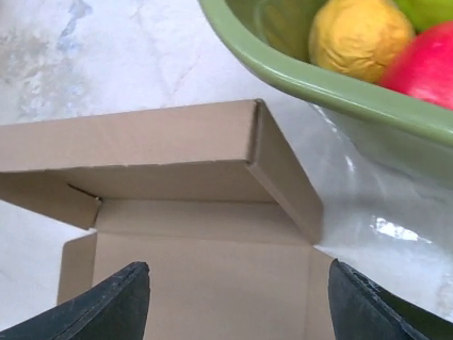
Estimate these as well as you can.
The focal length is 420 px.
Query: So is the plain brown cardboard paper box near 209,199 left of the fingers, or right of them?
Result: left
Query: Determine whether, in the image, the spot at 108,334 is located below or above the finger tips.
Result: below
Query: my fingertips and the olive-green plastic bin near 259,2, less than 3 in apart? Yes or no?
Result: no
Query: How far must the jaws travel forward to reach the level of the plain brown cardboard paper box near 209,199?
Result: 136 mm
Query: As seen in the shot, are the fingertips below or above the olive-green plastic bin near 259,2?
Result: below
